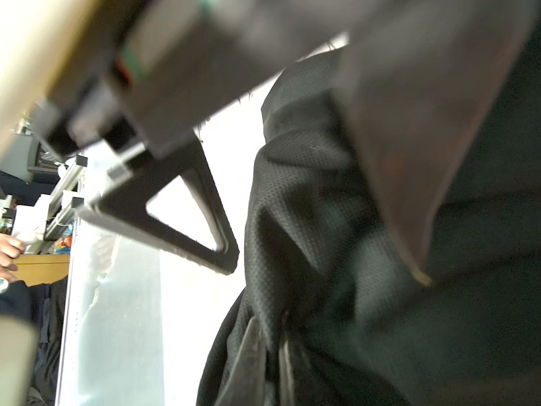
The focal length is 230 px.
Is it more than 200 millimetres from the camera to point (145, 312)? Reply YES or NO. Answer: YES.
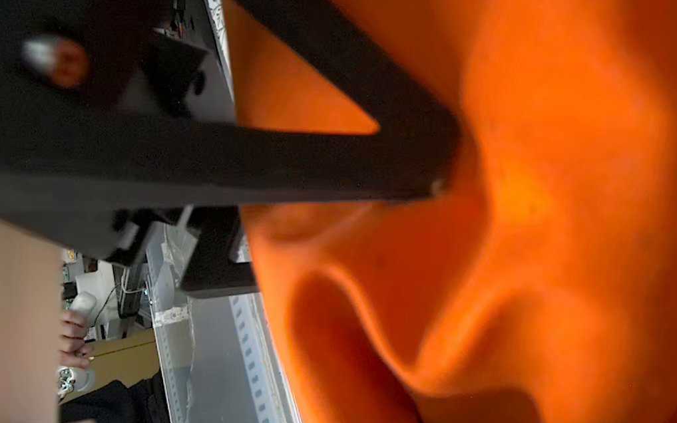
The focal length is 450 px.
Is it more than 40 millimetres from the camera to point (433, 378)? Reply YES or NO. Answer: YES.
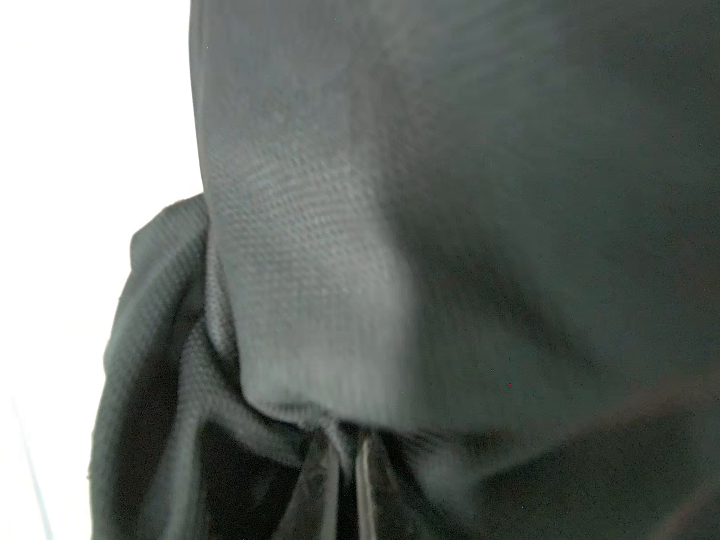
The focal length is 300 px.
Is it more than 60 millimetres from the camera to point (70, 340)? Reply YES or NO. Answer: YES.
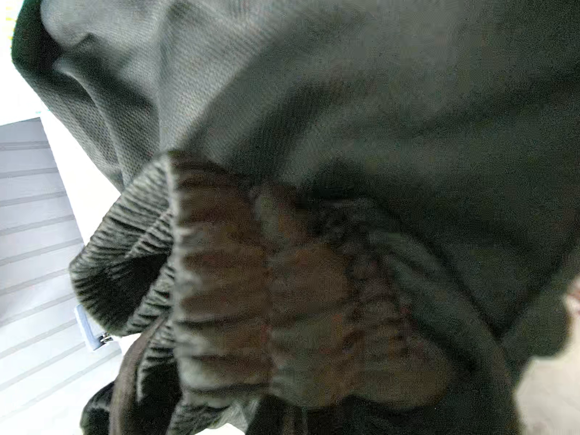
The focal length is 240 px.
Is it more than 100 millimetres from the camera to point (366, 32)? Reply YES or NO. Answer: NO.
